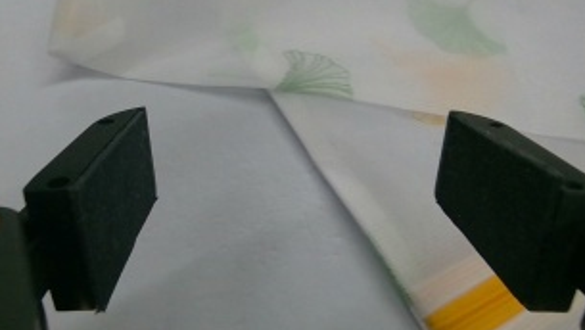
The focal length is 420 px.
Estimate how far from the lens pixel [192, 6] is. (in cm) Depth: 20.0 cm.
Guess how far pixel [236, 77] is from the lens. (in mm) Roughly 178 mm from the viewpoint.
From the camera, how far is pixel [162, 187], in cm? It's roughly 14.8 cm from the lens.
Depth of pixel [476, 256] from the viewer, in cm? Somewhere near 14.2 cm.
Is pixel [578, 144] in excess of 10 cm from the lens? Yes
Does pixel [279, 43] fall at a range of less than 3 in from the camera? No
